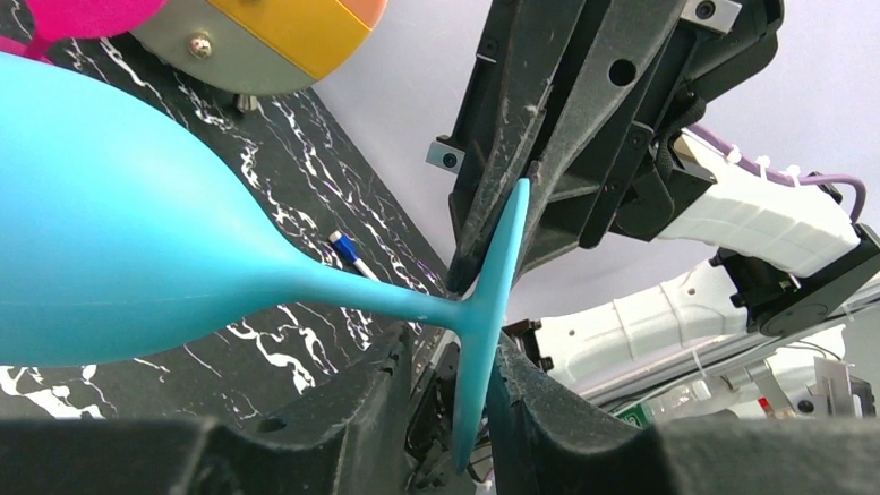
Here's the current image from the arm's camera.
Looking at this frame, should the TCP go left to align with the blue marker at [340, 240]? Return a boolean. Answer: true
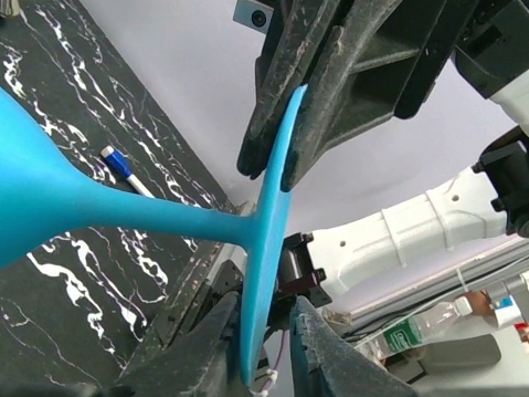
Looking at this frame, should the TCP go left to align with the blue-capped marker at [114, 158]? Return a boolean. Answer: true
